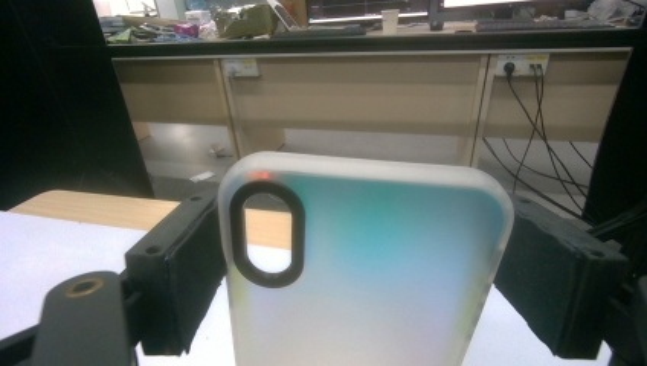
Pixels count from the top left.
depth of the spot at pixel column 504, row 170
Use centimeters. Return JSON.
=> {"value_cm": 179.6}
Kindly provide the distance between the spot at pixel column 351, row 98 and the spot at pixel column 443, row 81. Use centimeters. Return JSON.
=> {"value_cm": 39.5}
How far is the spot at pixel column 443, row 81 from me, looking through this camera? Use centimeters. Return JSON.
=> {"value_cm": 137.4}
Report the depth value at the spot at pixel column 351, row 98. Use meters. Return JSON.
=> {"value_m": 1.511}
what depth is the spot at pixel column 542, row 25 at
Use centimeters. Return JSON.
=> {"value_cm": 124.4}
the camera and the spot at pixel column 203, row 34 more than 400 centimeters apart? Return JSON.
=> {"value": false}
